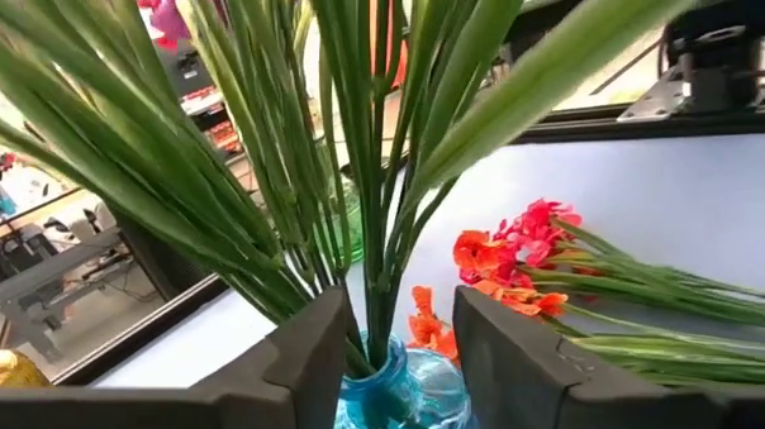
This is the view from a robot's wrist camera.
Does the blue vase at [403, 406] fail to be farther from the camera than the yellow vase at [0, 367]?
yes
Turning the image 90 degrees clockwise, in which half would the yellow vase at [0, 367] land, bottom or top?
top
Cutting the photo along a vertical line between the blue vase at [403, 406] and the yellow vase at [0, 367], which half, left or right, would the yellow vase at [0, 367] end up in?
left
